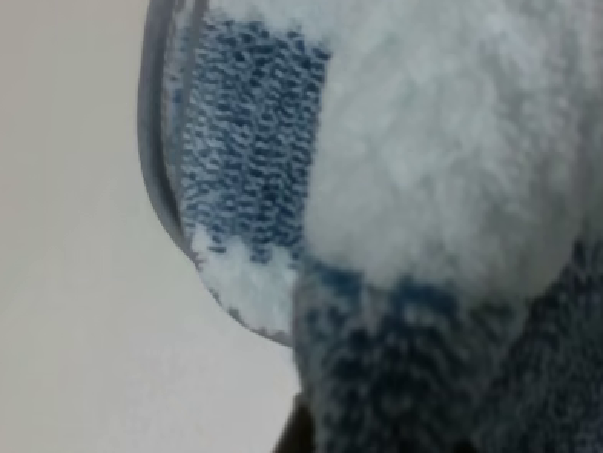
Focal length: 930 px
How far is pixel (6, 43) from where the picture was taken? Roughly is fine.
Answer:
0.21 m
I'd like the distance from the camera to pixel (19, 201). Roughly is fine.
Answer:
0.22 m
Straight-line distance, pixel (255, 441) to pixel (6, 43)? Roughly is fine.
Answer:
0.11 m
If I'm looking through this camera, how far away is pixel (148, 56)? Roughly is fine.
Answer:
0.20 m
